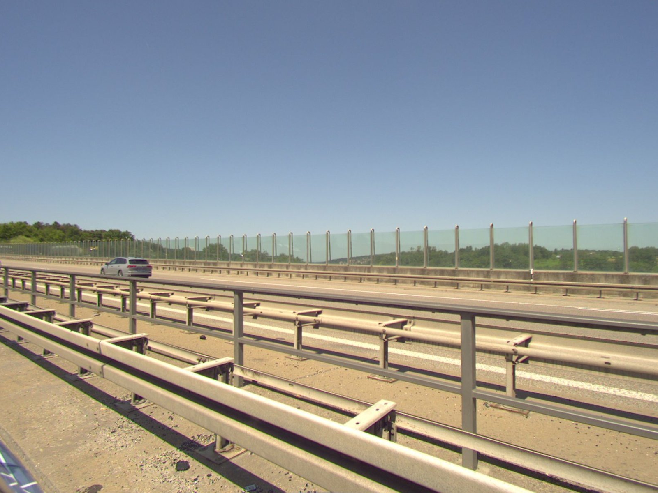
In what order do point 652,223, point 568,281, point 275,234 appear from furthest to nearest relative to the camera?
point 275,234
point 568,281
point 652,223

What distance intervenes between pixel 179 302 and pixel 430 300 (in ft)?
38.8

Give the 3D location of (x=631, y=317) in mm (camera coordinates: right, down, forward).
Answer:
(8642, 1991, 11949)

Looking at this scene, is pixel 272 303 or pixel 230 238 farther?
pixel 230 238

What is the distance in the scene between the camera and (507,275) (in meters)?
22.1

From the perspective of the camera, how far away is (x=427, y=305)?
1446cm

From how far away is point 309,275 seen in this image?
2986 cm

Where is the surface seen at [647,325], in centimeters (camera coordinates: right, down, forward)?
(807, 194, 1058)

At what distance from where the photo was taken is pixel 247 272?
34374mm

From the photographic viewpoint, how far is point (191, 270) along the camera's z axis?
40153mm

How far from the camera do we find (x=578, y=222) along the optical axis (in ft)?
66.4

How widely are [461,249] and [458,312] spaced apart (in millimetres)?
12337

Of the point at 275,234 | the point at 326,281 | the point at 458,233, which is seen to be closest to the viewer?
the point at 458,233

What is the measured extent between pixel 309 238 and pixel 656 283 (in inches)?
828

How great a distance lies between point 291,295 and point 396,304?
4888mm

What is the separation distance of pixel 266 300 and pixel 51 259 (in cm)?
7514

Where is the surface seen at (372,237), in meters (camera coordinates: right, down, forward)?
(2.95, -0.59, 27.92)

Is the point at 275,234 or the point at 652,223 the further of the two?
the point at 275,234

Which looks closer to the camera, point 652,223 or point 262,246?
point 652,223

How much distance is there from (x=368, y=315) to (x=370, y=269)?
16.8m

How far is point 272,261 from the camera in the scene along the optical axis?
34.2 m

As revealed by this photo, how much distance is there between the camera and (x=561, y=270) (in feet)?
67.8

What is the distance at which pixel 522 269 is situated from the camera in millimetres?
21790
